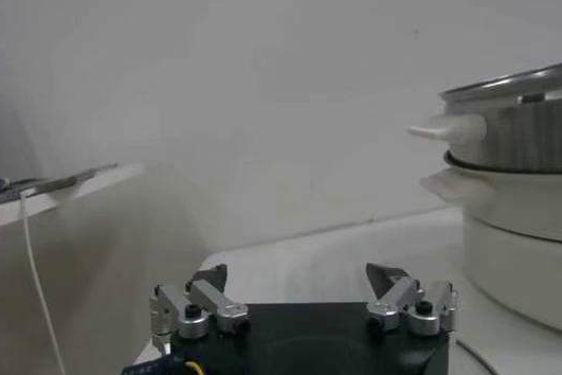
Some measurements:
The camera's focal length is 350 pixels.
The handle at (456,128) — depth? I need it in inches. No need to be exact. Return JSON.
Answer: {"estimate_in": 12}
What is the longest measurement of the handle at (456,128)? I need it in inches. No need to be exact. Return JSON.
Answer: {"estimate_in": 3}
